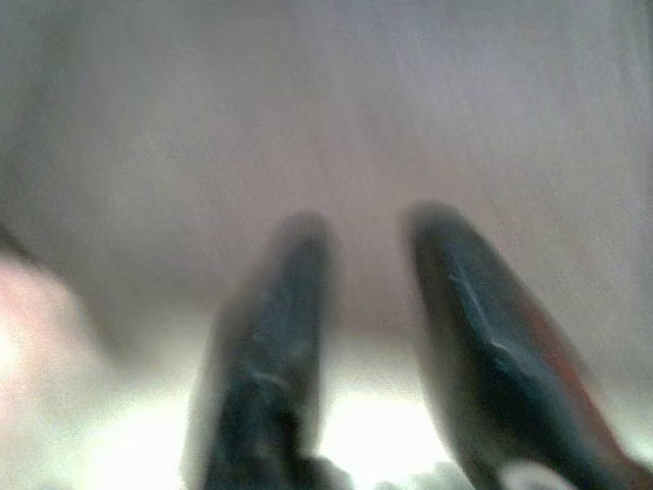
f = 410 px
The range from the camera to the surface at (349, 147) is 30.7 centimeters.
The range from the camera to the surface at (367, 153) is 30.6 centimeters.
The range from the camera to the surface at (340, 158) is 30.8 centimeters.
